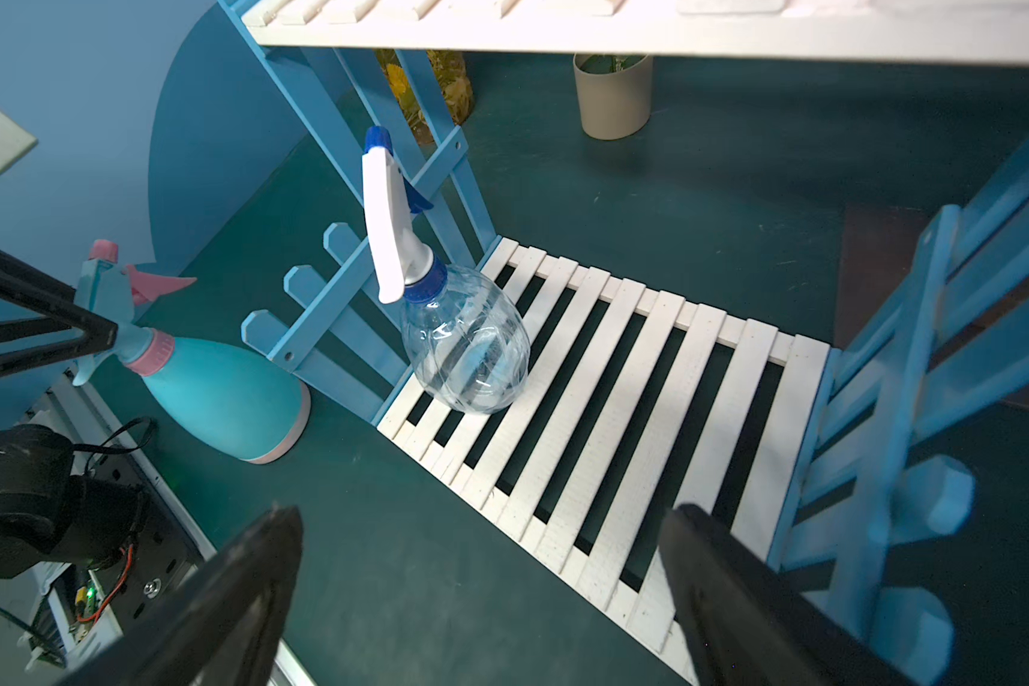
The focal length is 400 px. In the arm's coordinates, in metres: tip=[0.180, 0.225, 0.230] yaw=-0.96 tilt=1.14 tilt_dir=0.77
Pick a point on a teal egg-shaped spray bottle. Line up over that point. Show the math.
Teal egg-shaped spray bottle: at (239, 402)
Spot straight below the gripper: (577, 609)
Error right in the picture ~ -0.258 m
Error up in the picture ~ 0.134 m
Picture right, in the arm's axes = (cos(yaw), sin(yaw)) = (cos(-0.96), sin(-0.96)) = (0.574, -0.819)
Picture up, in the arm's axes = (-sin(yaw), cos(yaw)) = (0.819, 0.574)
Move = error right * picture right + error up * picture up = -0.258 * (0.574, -0.819) + 0.134 * (0.819, 0.574) = (-0.038, 0.288) m
Target = tip + move = (0.180, 0.225) + (-0.038, 0.288) = (0.142, 0.513) m
Distance to move = sqrt((-0.038)**2 + 0.288**2) = 0.290 m
Already lined up (within 0.02 m)? 0.290 >= 0.02, so no
